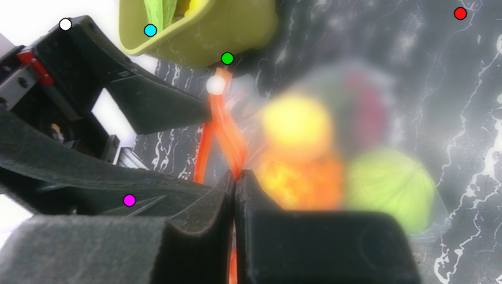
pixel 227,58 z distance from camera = 0.535 m
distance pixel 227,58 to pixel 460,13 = 0.379 m
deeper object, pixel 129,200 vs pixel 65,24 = pixel 65,24
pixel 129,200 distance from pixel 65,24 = 0.132 m
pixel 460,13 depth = 0.306 m
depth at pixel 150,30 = 0.474 m
